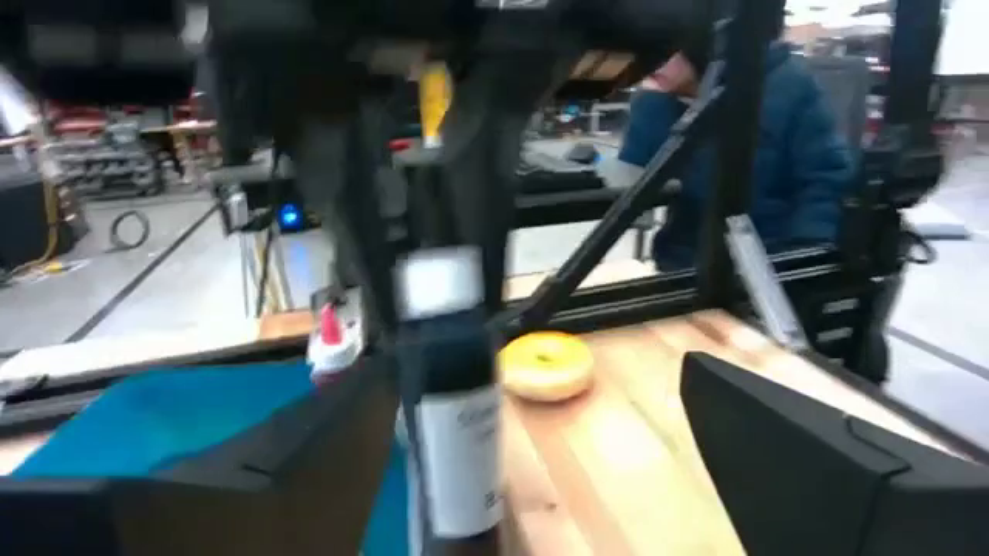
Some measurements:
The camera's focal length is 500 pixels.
Prompt: If the jaws kept going straight ahead, would they pass within 1.3 cm of the bottle at (456, 417)?
A. Yes
B. No
Response: B

Prompt: Looking down the gripper's axis, how far ahead of the tips is the bottle at (456, 417) in cm?
Response: 1.2 cm

